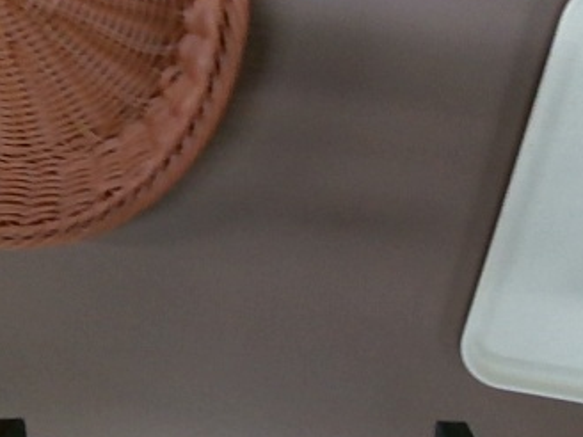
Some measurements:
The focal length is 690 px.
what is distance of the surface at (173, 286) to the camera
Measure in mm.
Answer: 453 millimeters
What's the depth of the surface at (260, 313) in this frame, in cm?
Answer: 45.5 centimeters
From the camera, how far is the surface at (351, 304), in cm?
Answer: 44.6 centimeters
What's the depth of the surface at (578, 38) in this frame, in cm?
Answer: 36.4 centimeters
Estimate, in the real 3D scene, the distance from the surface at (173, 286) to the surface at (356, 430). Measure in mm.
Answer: 165 millimeters
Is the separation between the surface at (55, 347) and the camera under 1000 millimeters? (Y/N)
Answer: Y
